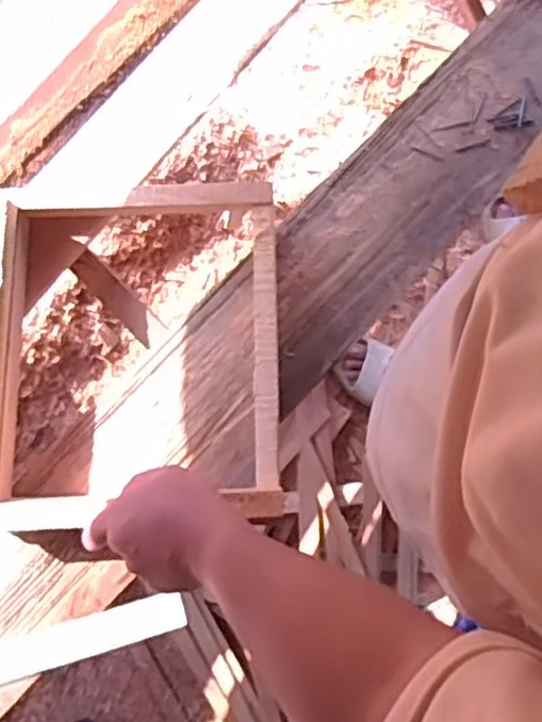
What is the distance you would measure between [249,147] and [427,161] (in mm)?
503

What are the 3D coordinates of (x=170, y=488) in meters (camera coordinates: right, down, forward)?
(-0.086, 0.101, 0.630)

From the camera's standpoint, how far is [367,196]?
2.482 feet

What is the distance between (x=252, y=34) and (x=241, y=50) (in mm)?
25

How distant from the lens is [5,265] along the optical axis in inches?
26.76

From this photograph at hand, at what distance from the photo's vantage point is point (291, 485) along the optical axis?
4.375 feet

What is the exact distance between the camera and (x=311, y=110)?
124.3cm

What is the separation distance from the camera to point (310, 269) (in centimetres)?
75.3

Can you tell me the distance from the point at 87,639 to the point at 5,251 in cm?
38.1

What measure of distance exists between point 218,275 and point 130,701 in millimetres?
775

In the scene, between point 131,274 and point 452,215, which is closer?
point 452,215

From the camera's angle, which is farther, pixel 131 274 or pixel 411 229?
pixel 131 274

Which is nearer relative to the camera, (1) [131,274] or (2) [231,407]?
(2) [231,407]

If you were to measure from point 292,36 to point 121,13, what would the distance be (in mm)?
554

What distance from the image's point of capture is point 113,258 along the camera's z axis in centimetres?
108.9

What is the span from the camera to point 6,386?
0.694m

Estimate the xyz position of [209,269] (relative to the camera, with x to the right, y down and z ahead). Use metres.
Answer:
(-0.105, -0.161, 1.162)

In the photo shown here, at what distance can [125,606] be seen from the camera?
745 mm

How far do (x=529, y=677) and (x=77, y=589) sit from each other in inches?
20.73

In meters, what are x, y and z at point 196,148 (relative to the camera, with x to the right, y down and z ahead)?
(-0.126, -0.361, 1.110)

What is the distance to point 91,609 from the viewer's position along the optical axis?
734 millimetres
